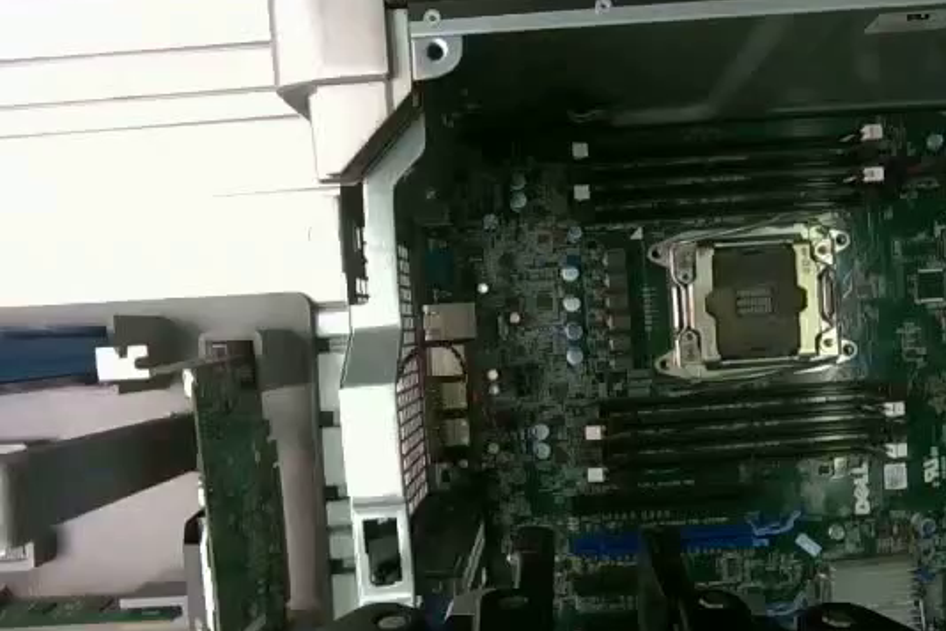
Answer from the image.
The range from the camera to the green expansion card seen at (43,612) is 358 mm.
